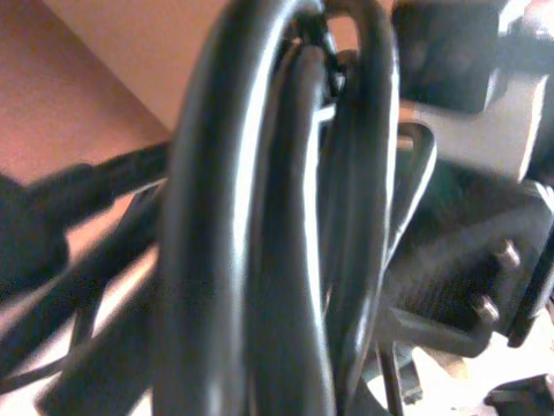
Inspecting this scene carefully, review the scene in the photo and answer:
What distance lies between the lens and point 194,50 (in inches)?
27.72

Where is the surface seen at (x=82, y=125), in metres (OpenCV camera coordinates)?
(-0.302, -0.129, 0.602)

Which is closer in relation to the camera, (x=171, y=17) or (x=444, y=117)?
(x=444, y=117)

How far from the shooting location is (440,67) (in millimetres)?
133

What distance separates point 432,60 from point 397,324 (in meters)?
0.094

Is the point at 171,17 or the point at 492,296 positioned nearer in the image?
the point at 492,296

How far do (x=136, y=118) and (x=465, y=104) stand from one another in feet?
2.280

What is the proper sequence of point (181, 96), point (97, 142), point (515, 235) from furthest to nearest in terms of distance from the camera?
point (181, 96)
point (97, 142)
point (515, 235)

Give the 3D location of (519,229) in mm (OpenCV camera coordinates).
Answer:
(80, 7, 117)

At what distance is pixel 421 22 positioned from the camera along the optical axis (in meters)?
0.134

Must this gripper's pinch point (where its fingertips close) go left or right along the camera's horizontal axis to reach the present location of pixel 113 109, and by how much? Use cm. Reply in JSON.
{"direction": "left", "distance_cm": 29.5}

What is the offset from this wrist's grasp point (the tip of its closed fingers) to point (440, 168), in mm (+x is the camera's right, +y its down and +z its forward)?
(55, -49, 41)

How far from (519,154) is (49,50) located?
0.714 meters

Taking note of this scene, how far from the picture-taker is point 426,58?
13.5cm

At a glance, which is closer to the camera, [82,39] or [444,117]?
[444,117]

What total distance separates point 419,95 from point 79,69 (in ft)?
2.240

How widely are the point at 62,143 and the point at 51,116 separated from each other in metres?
0.047

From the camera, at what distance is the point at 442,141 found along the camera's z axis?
0.136 meters

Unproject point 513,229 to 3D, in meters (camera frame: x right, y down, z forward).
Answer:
(0.077, 0.007, 0.117)

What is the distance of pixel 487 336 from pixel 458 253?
0.116 feet

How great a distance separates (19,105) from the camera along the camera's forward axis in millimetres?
525

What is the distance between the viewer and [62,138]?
21.96 inches

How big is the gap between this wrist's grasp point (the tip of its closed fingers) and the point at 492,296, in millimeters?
78

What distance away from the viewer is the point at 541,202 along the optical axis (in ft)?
0.377

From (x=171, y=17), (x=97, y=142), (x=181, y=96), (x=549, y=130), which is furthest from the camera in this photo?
(x=181, y=96)

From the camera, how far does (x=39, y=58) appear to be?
60.0 cm
